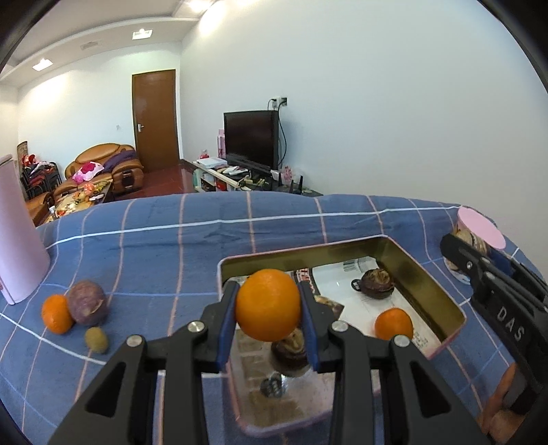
The range from the camera to the surface at (211, 198) is 27.0 cm.
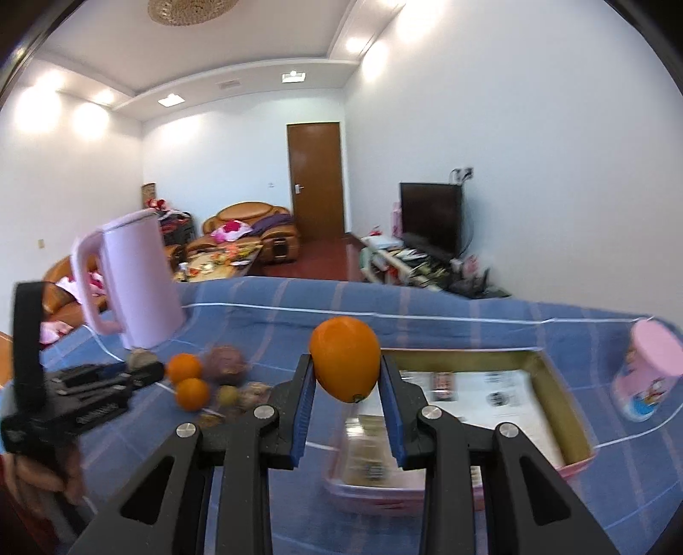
The range from the camera to the surface at (408, 306) is 32.5 cm.
